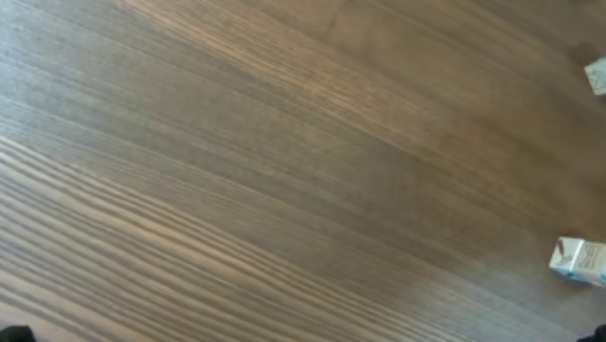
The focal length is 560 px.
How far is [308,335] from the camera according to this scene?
0.44 m

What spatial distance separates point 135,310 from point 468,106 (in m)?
0.32

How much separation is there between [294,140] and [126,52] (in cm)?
14.3

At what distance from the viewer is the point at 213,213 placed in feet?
1.40

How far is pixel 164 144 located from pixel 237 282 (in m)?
0.12

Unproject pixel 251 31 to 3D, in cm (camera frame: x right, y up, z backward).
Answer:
(-4.1, 11.0, -44.3)

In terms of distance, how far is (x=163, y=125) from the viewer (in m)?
0.42

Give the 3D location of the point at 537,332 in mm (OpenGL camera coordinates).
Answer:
(209, -144, -495)

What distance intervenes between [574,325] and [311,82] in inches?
12.79

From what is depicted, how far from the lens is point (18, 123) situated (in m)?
0.40

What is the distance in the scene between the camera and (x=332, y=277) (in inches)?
17.66

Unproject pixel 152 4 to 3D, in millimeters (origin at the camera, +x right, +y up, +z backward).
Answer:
(-114, 126, -424)

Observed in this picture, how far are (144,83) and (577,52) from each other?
39.9 centimetres

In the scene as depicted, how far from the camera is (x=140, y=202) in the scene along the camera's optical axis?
16.32 inches

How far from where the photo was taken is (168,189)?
1.377 ft

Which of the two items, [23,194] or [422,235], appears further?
[422,235]

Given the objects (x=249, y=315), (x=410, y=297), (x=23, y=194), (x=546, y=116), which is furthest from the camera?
(x=546, y=116)

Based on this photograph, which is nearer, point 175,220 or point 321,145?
point 175,220

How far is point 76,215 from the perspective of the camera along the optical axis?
0.40m

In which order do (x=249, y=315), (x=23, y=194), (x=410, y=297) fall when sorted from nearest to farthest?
(x=23, y=194)
(x=249, y=315)
(x=410, y=297)

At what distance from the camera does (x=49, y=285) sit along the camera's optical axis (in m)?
0.40

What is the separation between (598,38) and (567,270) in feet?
0.75

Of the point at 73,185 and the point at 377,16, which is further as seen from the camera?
the point at 377,16
